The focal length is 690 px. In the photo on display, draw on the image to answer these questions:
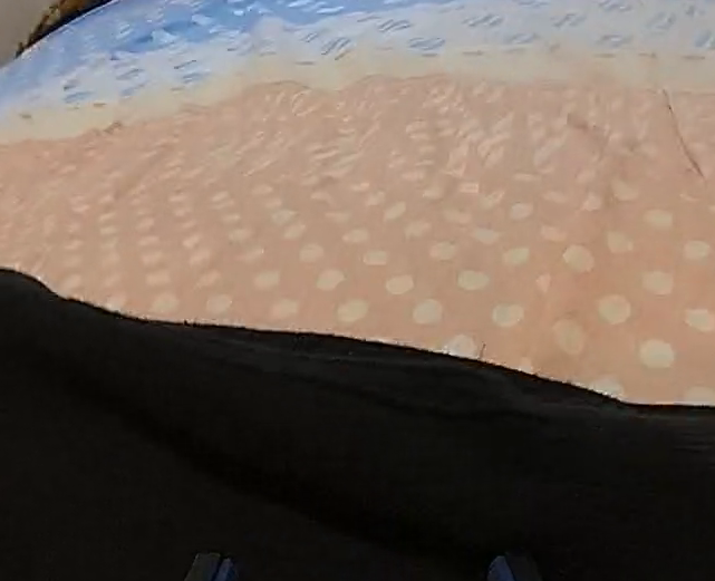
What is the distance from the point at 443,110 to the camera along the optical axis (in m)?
0.330

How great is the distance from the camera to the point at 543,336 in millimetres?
159

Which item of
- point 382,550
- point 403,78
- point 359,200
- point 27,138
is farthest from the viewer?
point 27,138

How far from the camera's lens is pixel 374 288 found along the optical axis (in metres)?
0.198

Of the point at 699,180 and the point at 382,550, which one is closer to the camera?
the point at 382,550

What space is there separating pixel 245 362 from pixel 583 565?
8.1 cm

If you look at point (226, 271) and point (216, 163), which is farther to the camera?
point (216, 163)

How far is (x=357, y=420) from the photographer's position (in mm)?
129

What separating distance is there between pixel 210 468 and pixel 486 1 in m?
0.520

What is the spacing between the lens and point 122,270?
0.254m

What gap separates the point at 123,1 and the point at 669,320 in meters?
1.461

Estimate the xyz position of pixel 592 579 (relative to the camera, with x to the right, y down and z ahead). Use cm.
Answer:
(3.9, 4.7, 10.1)

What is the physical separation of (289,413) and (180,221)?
167 millimetres

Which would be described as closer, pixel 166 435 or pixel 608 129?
pixel 166 435

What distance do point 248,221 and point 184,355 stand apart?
11.8cm

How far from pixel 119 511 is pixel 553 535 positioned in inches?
3.68

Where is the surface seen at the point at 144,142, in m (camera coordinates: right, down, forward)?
(-0.136, -0.099, 0.423)

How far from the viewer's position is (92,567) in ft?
0.438

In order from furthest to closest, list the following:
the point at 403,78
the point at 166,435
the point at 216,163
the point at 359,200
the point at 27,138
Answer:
the point at 27,138
the point at 403,78
the point at 216,163
the point at 359,200
the point at 166,435

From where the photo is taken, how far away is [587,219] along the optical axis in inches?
7.89

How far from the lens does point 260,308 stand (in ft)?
0.677

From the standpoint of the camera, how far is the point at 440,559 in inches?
4.50

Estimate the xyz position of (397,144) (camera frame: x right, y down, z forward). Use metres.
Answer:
(0.017, -0.065, 0.298)
